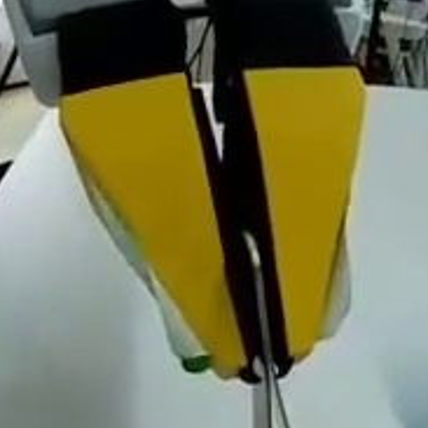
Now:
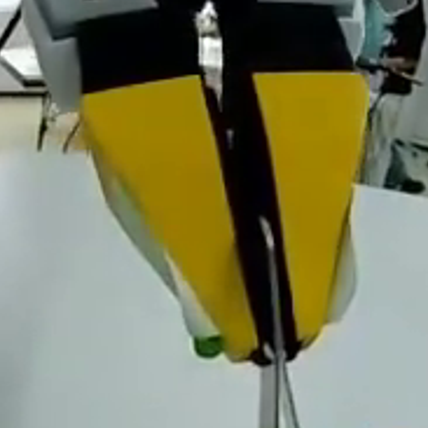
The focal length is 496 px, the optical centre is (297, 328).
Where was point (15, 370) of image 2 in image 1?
[115, 269]
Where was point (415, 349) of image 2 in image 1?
out of view
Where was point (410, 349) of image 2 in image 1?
out of view
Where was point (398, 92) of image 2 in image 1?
out of view
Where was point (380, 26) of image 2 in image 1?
out of view
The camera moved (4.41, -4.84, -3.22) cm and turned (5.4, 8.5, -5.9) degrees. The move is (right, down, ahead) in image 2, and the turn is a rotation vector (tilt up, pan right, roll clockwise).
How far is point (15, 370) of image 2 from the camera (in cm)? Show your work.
In image 1: (115, 269)
Lens distortion: too large to triangulate
Depth by eye ~ 28.2 cm
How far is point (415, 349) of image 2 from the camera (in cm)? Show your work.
In image 1: out of view, so can't triangulate
Depth by eye ~ 41.6 cm
